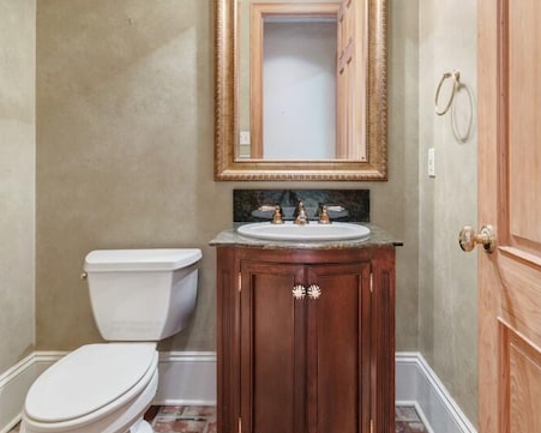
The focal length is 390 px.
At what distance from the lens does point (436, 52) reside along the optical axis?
5.11 feet

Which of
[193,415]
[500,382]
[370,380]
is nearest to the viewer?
[500,382]

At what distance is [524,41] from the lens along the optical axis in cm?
69

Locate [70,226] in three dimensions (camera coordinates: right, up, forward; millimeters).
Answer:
(-950, -38, 1929)

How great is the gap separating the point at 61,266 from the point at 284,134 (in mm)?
1239

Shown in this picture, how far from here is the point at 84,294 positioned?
197 cm

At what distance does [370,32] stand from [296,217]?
93 centimetres

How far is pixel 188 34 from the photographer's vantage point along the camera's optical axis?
5.92 ft

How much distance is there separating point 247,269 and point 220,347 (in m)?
0.28

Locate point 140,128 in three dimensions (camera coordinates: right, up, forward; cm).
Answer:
(-61, 42, 186)

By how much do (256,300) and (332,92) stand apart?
1011 mm

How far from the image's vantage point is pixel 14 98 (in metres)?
1.75

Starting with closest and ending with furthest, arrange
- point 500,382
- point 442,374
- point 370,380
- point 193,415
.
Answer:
point 500,382 < point 370,380 < point 442,374 < point 193,415

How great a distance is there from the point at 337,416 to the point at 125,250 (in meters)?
1.16

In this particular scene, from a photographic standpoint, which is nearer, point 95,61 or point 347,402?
point 347,402

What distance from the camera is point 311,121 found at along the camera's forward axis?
5.91 ft

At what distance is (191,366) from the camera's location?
1.95m

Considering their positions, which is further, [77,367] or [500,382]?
[77,367]

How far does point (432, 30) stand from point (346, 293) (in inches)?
46.2

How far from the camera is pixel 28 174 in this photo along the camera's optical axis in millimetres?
1871

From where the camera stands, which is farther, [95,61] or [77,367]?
[95,61]

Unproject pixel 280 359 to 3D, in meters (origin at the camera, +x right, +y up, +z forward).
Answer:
(0.04, -0.47, 1.35)

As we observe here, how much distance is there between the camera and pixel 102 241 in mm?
1925
